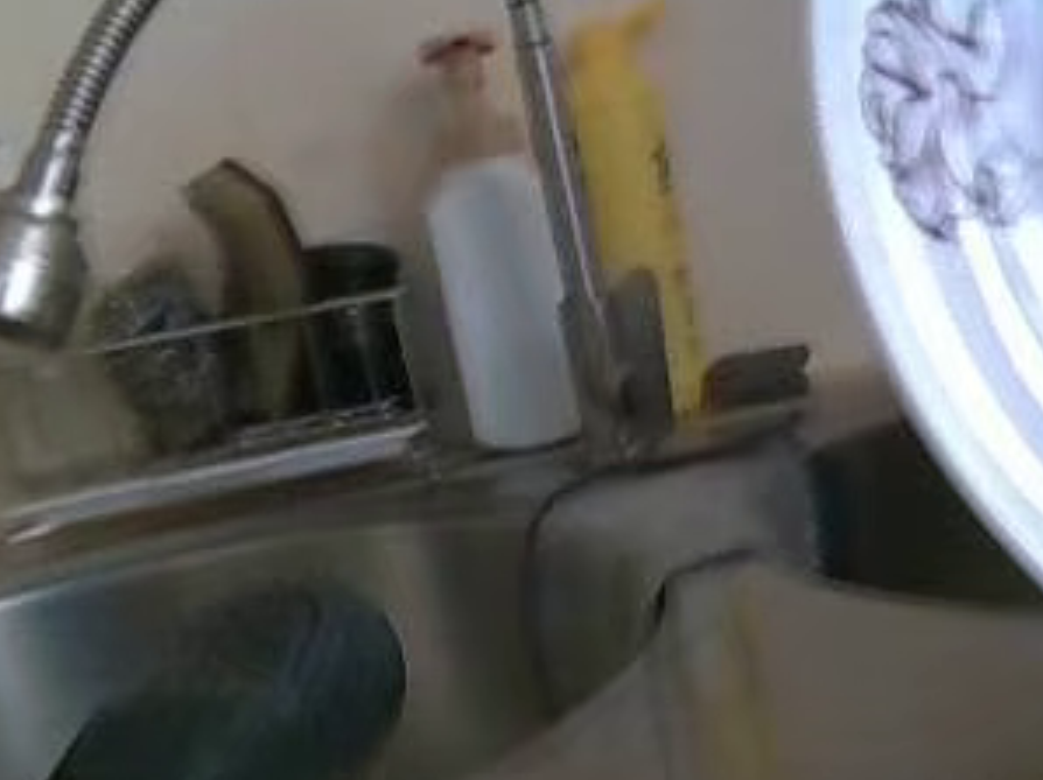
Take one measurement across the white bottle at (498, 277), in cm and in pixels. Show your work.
True size ≈ 19.5 cm
Edges: (451, 39), (532, 444)
Size in pixels = √((532 − 451)² + (444 − 39)²) = 413 px
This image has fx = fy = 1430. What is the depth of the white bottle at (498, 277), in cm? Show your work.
Distance from the camera = focal length × true size / size in pixels = 1430 × 19.5 / 413 = 67.5 cm
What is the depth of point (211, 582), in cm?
63.8
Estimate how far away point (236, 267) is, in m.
0.64
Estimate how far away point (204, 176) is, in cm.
65.4
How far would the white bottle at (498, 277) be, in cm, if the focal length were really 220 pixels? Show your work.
Distance from the camera = focal length × true size / size in pixels = 220 × 19.5 / 413 = 10.4 cm
